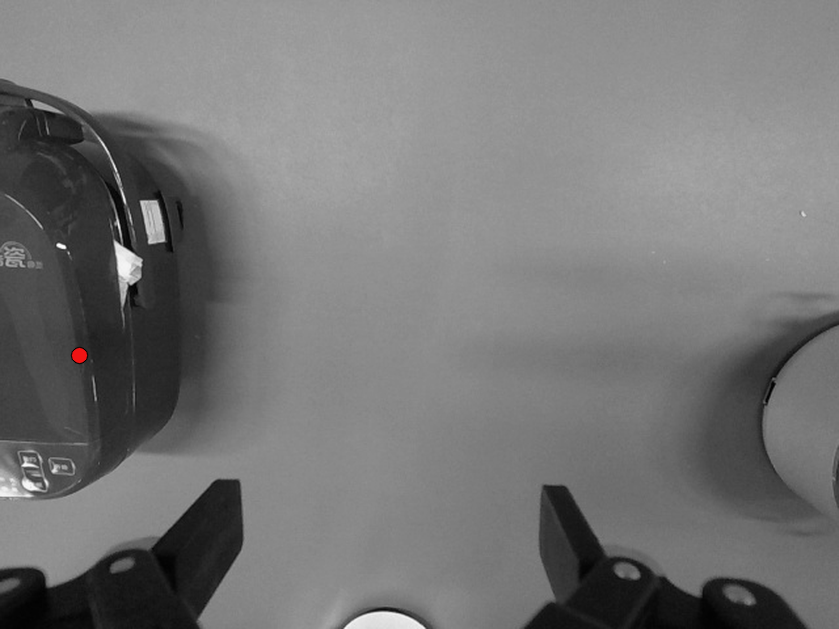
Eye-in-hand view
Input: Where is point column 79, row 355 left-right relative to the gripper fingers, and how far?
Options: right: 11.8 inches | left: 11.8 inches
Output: left: 11.8 inches
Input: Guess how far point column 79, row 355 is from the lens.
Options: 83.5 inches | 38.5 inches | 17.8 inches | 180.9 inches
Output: 17.8 inches
